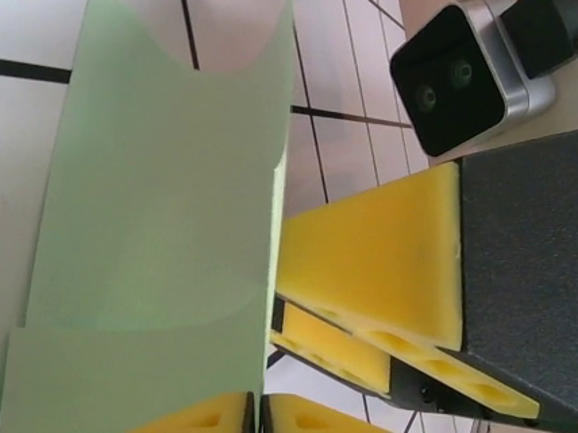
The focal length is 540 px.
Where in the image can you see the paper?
(160, 166)

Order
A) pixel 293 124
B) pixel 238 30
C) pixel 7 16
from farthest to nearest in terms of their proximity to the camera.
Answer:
1. pixel 293 124
2. pixel 238 30
3. pixel 7 16

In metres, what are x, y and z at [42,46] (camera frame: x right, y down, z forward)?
(-0.060, -0.041, 0.126)

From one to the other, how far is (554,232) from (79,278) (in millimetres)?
104

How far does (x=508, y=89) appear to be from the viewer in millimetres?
162

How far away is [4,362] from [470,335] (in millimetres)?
90

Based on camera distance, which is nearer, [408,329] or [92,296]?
[408,329]

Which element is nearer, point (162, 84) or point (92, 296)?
point (92, 296)

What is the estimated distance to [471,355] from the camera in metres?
0.094

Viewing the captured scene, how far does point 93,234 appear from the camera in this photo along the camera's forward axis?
13.2 cm

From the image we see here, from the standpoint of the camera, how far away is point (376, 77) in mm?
410

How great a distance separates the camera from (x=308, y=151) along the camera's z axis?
0.268 meters

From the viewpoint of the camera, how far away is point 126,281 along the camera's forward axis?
137 millimetres

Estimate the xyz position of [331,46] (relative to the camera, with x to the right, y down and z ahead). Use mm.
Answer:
(25, -103, 327)

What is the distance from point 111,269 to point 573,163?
0.355ft

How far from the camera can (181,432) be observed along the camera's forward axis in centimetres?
7.4

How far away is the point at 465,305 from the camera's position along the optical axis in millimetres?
96

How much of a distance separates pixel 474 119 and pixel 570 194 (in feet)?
0.227
